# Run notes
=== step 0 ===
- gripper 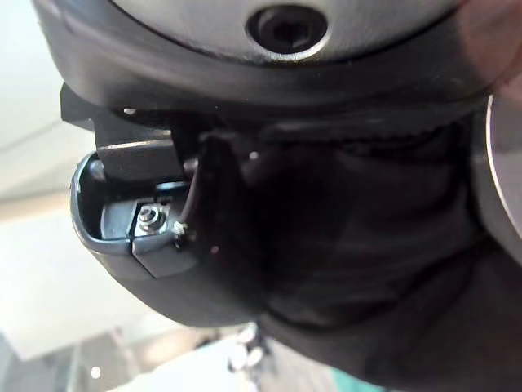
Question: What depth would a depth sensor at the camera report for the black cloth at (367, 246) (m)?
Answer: ~0.102 metres

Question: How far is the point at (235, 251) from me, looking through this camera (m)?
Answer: ~0.086 metres

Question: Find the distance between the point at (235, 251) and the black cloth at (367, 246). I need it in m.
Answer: ~0.055 metres

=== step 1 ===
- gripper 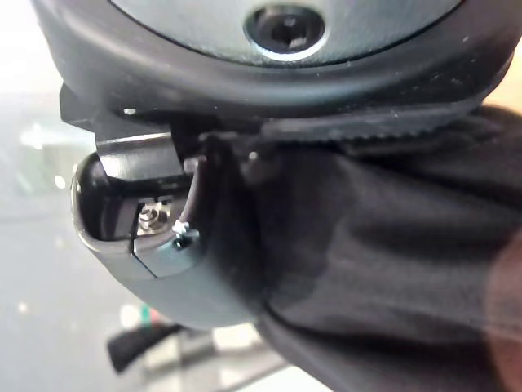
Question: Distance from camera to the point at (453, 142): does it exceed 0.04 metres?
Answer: Yes

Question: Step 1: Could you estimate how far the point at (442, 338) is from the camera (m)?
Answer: ~0.077 metres

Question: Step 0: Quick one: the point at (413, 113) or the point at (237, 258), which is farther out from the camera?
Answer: The point at (237, 258)

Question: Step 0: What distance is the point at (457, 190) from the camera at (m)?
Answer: ~0.100 metres

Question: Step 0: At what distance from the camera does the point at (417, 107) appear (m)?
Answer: ~0.062 metres

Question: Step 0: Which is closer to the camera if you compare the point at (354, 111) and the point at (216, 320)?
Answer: The point at (354, 111)

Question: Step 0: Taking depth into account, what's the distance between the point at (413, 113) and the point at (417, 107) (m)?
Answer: ~0.002 metres

